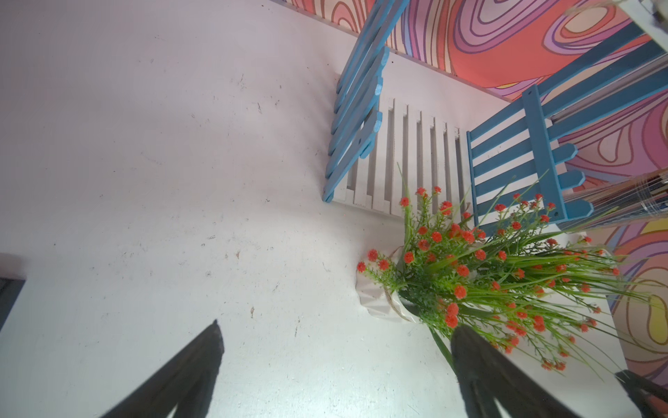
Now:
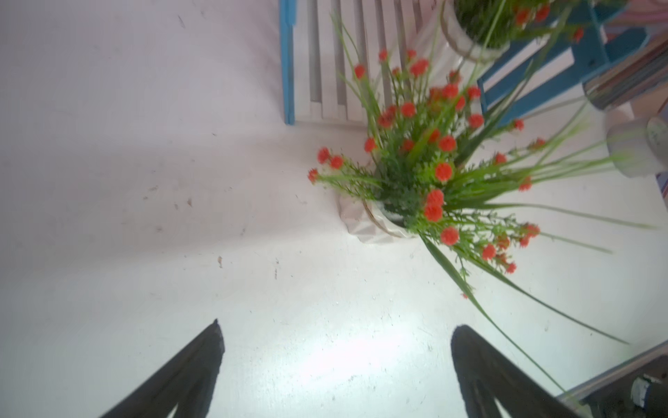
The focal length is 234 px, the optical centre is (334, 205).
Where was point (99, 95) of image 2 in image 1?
[186, 154]
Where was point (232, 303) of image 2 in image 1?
[255, 353]
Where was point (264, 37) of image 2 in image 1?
[318, 130]
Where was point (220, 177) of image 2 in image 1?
[265, 237]
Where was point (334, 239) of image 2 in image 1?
[348, 308]
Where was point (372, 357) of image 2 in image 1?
out of view
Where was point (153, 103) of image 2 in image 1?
[226, 167]
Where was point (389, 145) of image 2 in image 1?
[419, 259]
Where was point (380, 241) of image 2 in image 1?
[389, 318]
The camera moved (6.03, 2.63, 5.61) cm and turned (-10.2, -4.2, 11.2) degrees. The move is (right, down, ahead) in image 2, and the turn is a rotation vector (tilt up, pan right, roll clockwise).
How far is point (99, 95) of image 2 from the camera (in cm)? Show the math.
Same point in image 1: (186, 154)
Lens distortion: small, but non-square pixels can throw off triangulation
Depth: about 23.2 cm
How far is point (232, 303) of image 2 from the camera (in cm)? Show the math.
Same point in image 1: (255, 353)
Lens distortion: small, but non-square pixels can throw off triangulation
Depth: about 23.2 cm
